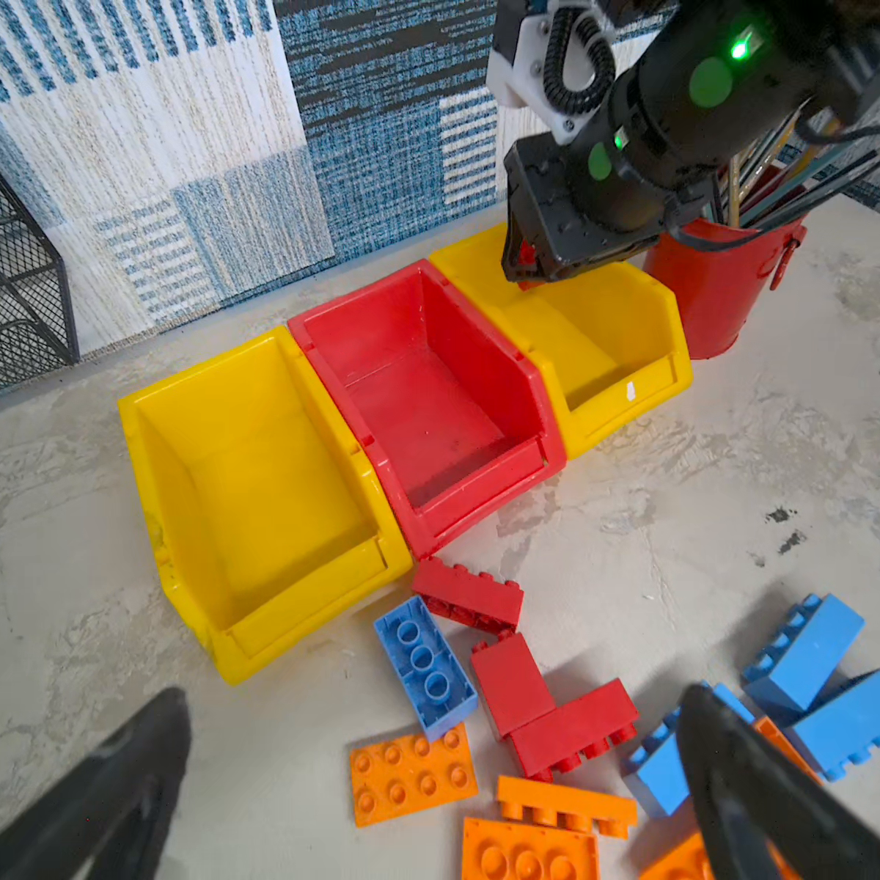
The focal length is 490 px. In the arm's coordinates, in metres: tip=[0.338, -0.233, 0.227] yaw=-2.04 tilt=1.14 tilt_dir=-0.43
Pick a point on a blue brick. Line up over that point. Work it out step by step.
Blue brick: at (441, 694)
Where the gripper would land: (453, 795)
Offset right in the image ~ -0.005 m
Offset up in the image ~ 0.041 m
Image right, in the arm's axes = (cos(yaw), sin(yaw)) = (cos(-2.04), sin(-2.04)) = (-0.452, -0.892)
Image up, in the arm's axes = (-sin(yaw), cos(yaw)) = (0.892, -0.452)
Move = offset right * image right + offset up * image up = -0.005 * (-0.452, -0.892) + 0.041 * (0.892, -0.452) = (0.039, -0.014) m
Target = tip + move = (0.338, -0.233) + (0.039, -0.014) = (0.377, -0.247) m
Length of the move = sqrt(0.039**2 + (-0.014)**2) = 0.041 m
Already lined up (within 0.02 m)? 0.041 >= 0.02, so no
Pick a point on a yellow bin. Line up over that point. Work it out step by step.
Yellow bin: at (270, 521)
Where the gripper would land: (453, 795)
Offset right in the image ~ -0.125 m
Offset up in the image ~ 0.152 m
Image right, in the arm's axes = (cos(yaw), sin(yaw)) = (cos(-2.04), sin(-2.04)) = (-0.452, -0.892)
Image up, in the arm's axes = (-sin(yaw), cos(yaw)) = (0.892, -0.452)
Move = offset right * image right + offset up * image up = -0.125 * (-0.452, -0.892) + 0.152 * (0.892, -0.452) = (0.192, 0.043) m
Target = tip + move = (0.338, -0.233) + (0.192, 0.043) = (0.530, -0.190) m
Length of the move = sqrt(0.192**2 + 0.043**2) = 0.197 m
Already lined up (within 0.02 m)? 0.197 >= 0.02, so no
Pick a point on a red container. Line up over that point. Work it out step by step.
Red container: at (437, 392)
Where the gripper would land: (453, 795)
Offset right in the image ~ -0.005 m
Offset up in the image ~ 0.254 m
Image right, in the arm's axes = (cos(yaw), sin(yaw)) = (cos(-2.04), sin(-2.04)) = (-0.452, -0.892)
Image up, in the arm's axes = (-sin(yaw), cos(yaw)) = (0.892, -0.452)
Move = offset right * image right + offset up * image up = -0.005 * (-0.452, -0.892) + 0.254 * (0.892, -0.452) = (0.229, -0.110) m
Target = tip + move = (0.338, -0.233) + (0.229, -0.110) = (0.567, -0.343) m
Length of the move = sqrt(0.229**2 + (-0.110)**2) = 0.254 m
Already lined up (within 0.02 m)? 0.254 >= 0.02, so no
